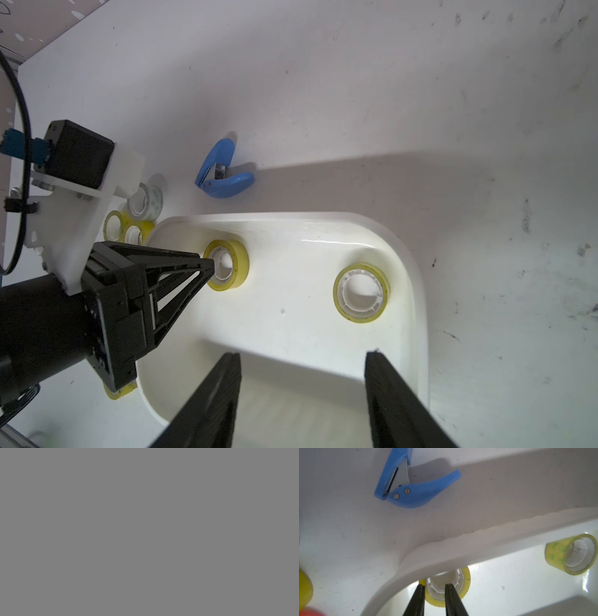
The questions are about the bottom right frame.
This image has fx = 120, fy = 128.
horizontal and vertical fingertip correction for the blue tape cutter at column 415, row 493: Left by 2 centimeters, up by 7 centimeters.
the blue tape cutter at column 415, row 493 depth from viewpoint: 9 centimeters.
